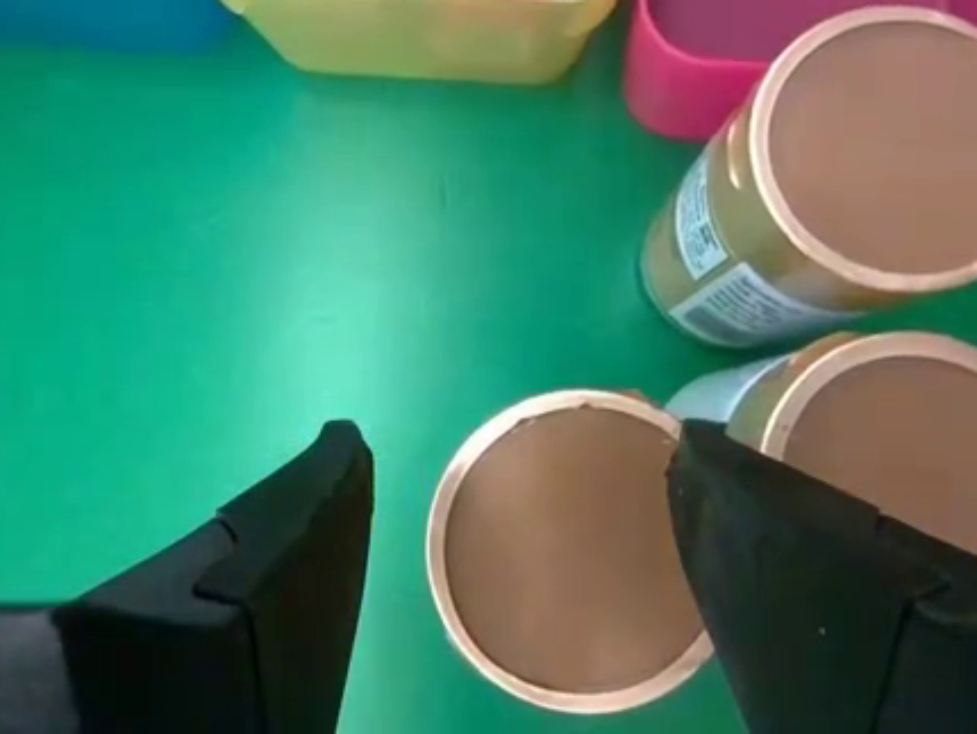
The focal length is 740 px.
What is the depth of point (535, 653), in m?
0.136
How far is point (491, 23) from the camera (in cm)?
21.6
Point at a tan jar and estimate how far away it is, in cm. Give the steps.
Position in the image: (864, 192)
Endpoints: (797, 38), (882, 307)
Size in pixels = √((882 - 797)² + (307 - 38)²) = 282 px
Real size ≈ 5.7 cm
Depth = focal length × real size / size in pixels = 740 × 5.7 / 282 = 15.0 cm
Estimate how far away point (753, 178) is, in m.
0.145
